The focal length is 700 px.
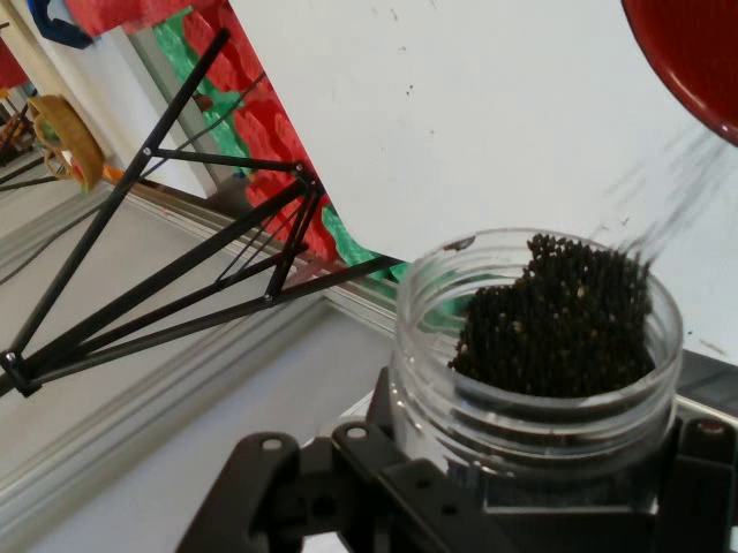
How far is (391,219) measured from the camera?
716mm

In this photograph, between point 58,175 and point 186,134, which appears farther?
point 58,175

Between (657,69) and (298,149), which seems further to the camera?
(298,149)

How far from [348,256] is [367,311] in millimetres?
91

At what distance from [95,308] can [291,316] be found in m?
0.750

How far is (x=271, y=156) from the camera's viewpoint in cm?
104.2

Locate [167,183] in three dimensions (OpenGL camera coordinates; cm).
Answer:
(-43.2, 20.3, -150.5)

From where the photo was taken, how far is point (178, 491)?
93.0cm

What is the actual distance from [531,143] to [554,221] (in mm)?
63

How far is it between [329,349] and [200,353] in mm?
202

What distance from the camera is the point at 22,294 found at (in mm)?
1887

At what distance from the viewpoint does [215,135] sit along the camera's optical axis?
3.996ft

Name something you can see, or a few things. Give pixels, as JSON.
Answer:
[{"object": "clear jar", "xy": [536, 358]}]

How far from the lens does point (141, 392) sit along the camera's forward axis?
3.443 ft

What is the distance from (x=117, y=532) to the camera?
2.975 feet

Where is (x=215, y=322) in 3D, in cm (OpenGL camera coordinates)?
(-17.9, -5.1, -81.3)

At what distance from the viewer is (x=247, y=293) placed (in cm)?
132.8
